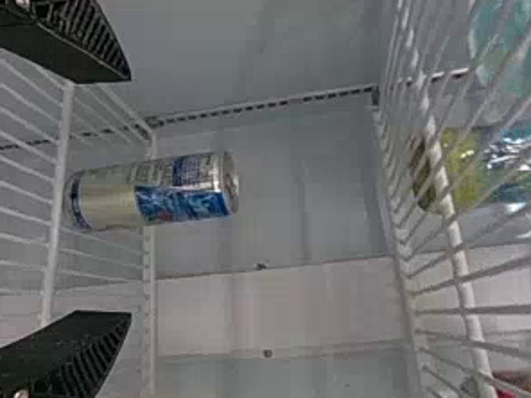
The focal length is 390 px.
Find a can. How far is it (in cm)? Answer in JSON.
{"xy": [176, 189], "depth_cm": 29.2}
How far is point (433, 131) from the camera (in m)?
0.257
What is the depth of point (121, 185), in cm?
30.0
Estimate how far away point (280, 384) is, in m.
0.406
